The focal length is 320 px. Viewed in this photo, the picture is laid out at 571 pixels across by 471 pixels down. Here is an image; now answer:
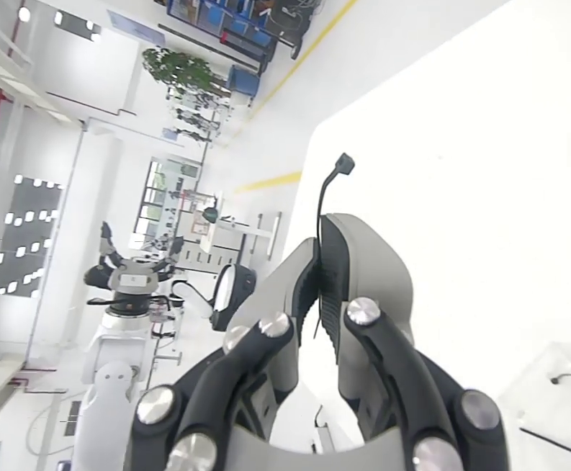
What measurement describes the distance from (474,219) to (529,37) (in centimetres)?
20.0

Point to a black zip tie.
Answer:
(326, 186)

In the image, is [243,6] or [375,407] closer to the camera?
[375,407]

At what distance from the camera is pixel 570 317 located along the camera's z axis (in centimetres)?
23.3

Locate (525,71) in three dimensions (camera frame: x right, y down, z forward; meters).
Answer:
(0.253, -0.173, 0.312)

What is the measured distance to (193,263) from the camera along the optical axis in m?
3.926

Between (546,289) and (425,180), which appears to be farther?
(425,180)

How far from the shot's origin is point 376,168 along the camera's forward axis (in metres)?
0.540

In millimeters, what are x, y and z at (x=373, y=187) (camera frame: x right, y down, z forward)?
(154, -82, 540)

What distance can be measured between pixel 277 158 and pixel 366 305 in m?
3.712

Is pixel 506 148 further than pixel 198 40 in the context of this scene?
No

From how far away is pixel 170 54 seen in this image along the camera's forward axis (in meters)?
5.200

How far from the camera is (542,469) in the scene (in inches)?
9.13

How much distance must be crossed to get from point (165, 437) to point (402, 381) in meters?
0.051

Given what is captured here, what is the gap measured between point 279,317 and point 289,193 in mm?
3050

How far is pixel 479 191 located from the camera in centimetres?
33.6

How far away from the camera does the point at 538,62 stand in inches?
11.77

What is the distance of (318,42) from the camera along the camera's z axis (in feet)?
10.549
